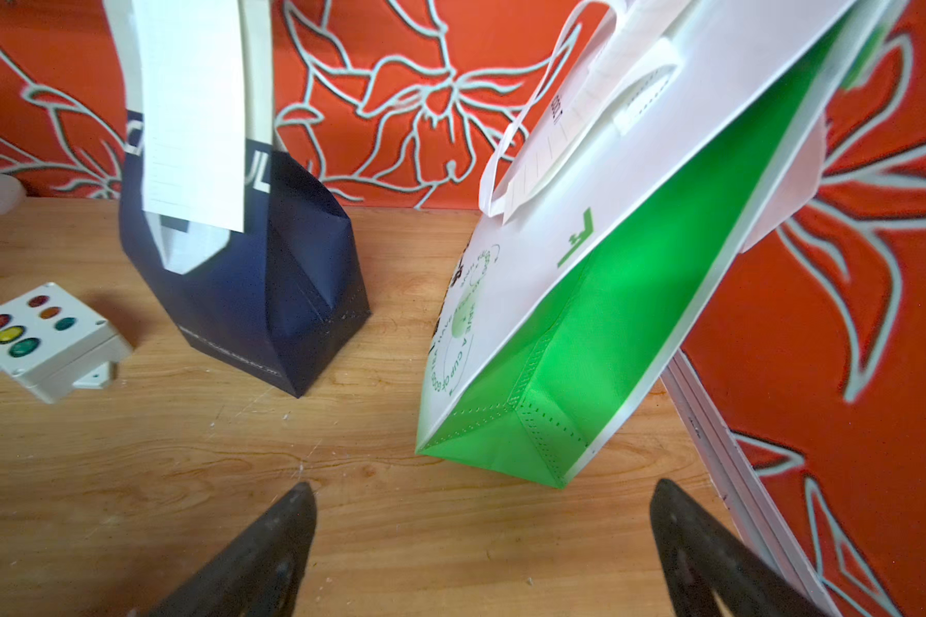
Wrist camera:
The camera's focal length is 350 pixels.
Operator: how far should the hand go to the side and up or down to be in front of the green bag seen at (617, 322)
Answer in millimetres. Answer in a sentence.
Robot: 63 millimeters right and 5 millimeters up should do it.
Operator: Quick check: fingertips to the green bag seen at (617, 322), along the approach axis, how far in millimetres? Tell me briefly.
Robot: Approximately 83 millimeters.
